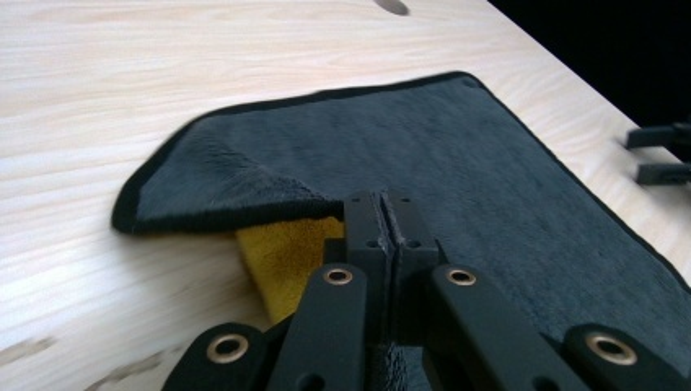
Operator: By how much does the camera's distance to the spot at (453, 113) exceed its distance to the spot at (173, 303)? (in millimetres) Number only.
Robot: 170
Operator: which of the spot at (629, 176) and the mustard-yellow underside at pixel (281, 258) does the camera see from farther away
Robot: spot at (629, 176)
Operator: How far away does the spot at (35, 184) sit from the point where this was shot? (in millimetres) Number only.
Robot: 158
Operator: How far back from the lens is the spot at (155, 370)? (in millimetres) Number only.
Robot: 134
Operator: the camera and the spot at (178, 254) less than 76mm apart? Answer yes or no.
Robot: no
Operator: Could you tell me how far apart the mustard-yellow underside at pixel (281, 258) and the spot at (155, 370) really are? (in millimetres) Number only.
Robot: 66
